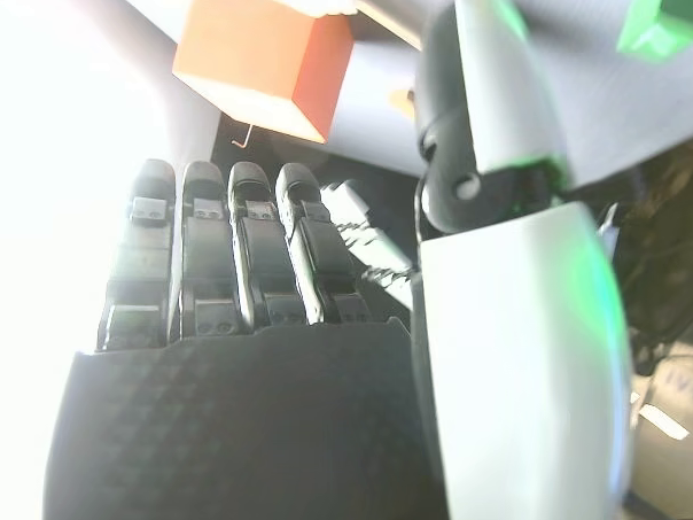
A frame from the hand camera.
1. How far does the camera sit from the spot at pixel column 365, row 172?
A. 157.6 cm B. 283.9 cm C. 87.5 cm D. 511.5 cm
C. 87.5 cm
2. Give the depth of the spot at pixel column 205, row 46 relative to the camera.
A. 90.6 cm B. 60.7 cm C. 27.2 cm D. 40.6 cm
C. 27.2 cm
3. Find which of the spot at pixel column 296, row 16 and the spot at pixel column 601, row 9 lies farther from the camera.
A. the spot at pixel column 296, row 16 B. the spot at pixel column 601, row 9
A. the spot at pixel column 296, row 16
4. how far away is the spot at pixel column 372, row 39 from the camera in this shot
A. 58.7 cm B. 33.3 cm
B. 33.3 cm
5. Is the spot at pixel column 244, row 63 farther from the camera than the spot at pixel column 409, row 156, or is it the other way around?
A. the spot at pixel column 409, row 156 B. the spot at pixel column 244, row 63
A. the spot at pixel column 409, row 156
